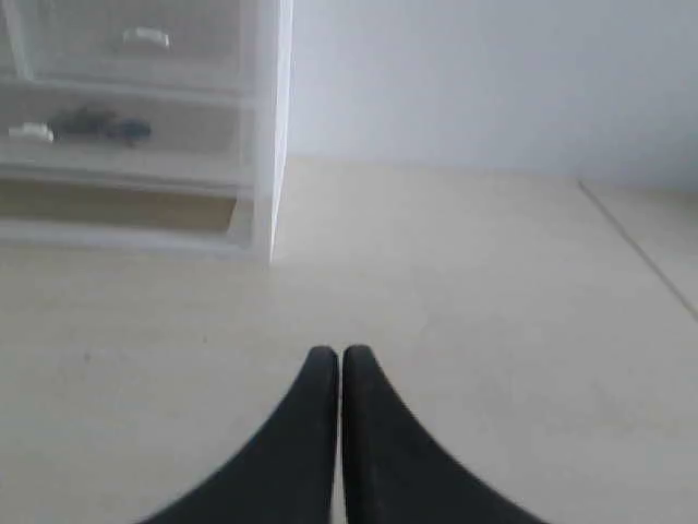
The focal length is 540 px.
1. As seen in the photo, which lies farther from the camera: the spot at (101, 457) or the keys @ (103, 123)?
keys @ (103, 123)
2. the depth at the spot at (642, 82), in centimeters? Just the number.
65.2
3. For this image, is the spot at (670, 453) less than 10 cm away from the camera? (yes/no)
No
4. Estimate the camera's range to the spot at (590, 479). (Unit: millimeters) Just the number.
314
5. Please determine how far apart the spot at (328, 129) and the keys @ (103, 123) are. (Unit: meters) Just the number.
0.303
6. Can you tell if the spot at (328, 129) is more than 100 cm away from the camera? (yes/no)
No
